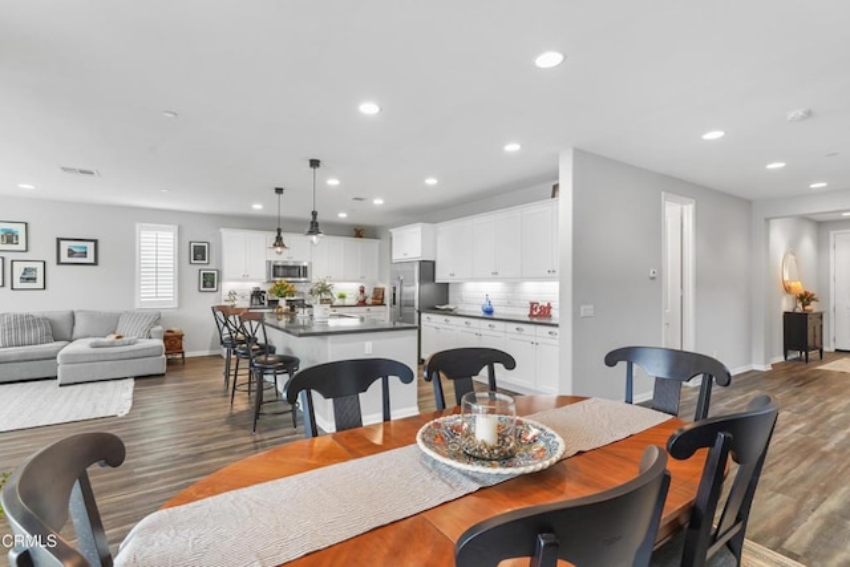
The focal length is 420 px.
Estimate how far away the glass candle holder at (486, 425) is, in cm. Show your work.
Opposite edges: (489, 391), (489, 460)
Real size ~ 22.4 cm
Apparent size = 460 - 391 = 69 px
Depth = focal length * real size / apparent size = 420 * 22.4 / 69 = 136.3 cm
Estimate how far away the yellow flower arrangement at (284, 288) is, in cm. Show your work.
Opposite edges: (267, 291), (296, 291)
Real size ~ 37.6 cm
Apparent size = 296 - 267 = 29 px
Depth = focal length * real size / apparent size = 420 * 37.6 / 29 = 544.6 cm
